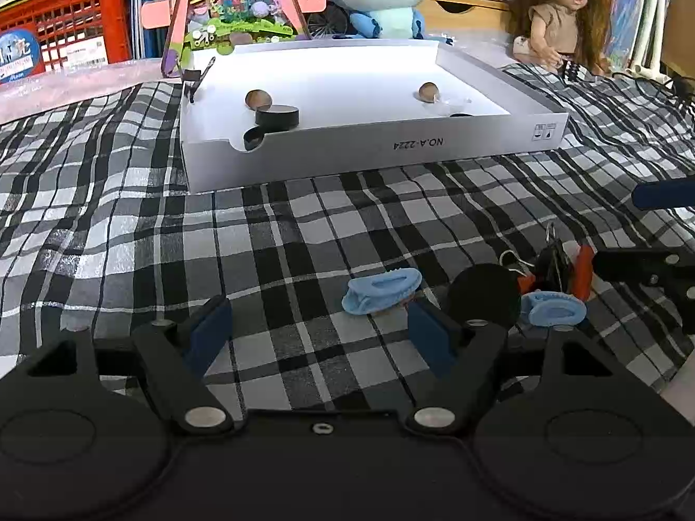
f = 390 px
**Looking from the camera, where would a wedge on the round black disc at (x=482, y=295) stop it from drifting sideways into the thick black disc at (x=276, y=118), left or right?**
left

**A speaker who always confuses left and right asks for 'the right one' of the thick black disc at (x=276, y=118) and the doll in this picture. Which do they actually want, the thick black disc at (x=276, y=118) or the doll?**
the thick black disc

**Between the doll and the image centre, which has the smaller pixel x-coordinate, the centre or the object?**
the centre

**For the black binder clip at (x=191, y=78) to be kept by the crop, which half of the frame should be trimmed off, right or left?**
right

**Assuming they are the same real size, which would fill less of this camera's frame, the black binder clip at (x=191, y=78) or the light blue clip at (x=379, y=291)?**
the black binder clip

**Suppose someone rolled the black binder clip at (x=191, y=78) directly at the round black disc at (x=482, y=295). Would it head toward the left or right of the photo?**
right

